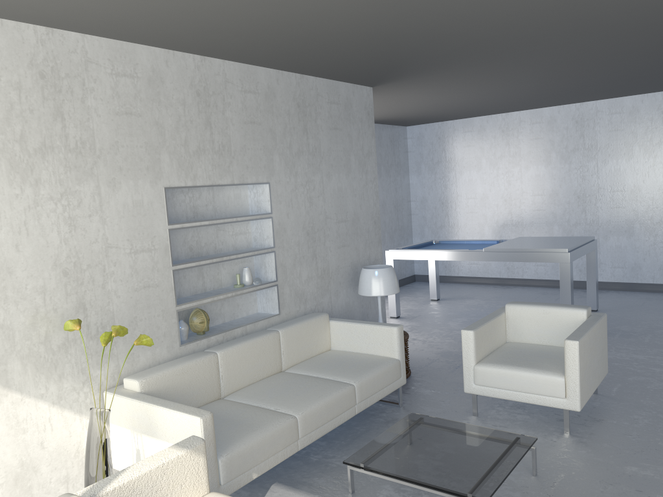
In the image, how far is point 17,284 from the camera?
278 cm

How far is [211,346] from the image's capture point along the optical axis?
376 centimetres

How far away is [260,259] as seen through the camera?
171 inches

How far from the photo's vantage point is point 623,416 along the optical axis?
3.72 metres

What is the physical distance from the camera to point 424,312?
7.11 meters

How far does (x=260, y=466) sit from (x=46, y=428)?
3.59 ft

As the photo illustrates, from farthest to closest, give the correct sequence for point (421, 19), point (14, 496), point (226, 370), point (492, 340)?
point (492, 340) → point (226, 370) → point (421, 19) → point (14, 496)

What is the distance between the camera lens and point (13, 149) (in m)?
2.76

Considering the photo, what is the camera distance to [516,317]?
13.8 ft

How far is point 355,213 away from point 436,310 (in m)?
2.59

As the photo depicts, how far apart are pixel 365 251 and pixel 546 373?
2096mm

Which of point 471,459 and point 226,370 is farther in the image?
point 226,370

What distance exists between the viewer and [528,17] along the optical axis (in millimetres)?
3326

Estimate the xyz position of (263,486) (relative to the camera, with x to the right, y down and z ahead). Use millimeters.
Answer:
(-370, 1305, 3141)

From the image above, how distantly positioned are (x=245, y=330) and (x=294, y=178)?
123cm

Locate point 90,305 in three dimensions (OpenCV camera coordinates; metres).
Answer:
(-1.29, 0.31, 3.08)

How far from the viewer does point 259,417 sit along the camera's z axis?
123 inches

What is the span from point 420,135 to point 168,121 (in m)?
6.10

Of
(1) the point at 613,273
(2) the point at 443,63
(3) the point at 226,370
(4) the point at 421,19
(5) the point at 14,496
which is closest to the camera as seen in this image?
(5) the point at 14,496

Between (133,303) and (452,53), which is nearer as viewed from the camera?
(133,303)

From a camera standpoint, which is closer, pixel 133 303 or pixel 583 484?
pixel 583 484

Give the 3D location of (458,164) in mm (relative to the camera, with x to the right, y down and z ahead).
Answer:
(1918, -1271, 8701)

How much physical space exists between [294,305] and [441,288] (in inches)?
182
